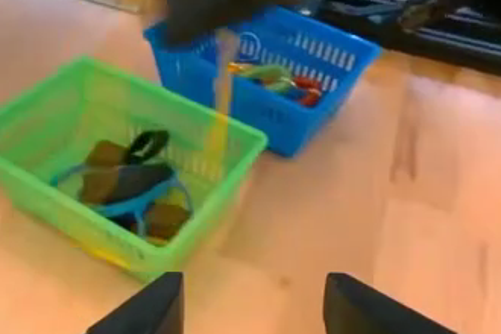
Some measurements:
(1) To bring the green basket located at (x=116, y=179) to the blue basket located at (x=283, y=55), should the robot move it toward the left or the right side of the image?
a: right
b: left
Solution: a
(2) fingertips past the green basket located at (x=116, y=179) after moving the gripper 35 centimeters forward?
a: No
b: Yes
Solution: b
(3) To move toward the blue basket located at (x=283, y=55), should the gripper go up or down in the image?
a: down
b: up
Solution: b
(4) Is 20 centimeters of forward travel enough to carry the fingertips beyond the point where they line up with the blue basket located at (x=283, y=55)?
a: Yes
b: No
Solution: b
